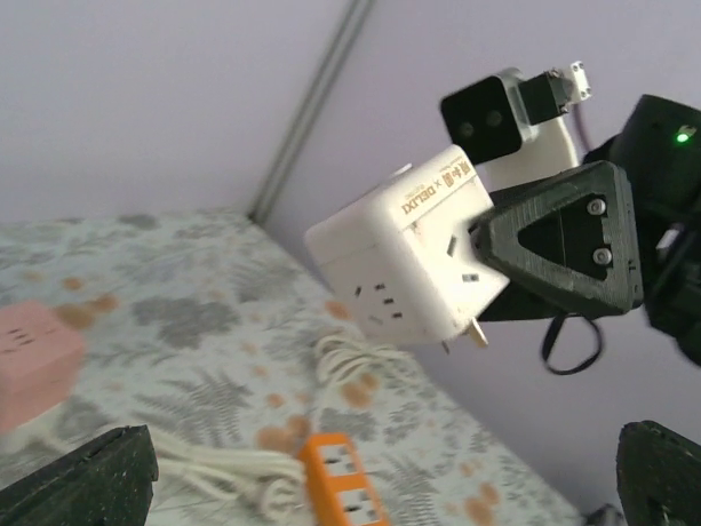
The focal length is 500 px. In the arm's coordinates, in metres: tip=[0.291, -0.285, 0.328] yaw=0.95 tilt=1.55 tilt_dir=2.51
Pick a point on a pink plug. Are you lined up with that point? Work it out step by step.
Pink plug: at (15, 357)
Going straight down, the gripper lands: below the picture
Gap right in the picture ≈ -0.154 m
Gap up in the picture ≈ 0.197 m
Picture right, in the arm's axes = (cos(yaw), sin(yaw)) = (cos(0.95), sin(0.95)) = (0.582, 0.813)
Picture up, in the arm's axes = (-sin(yaw), cos(yaw)) = (-0.813, 0.582)
Move = gap right × picture right + gap up × picture up = -0.154 × (0.582, 0.813) + 0.197 × (-0.813, 0.582) = (-0.250, -0.011) m
New position = tip + move = (0.291, -0.285) + (-0.250, -0.011) = (0.041, -0.296) m
Length of the move = √((-0.250)² + (-0.011)²) = 0.250 m
Lined up (within 0.02 m)? 0.250 ≥ 0.02, so no
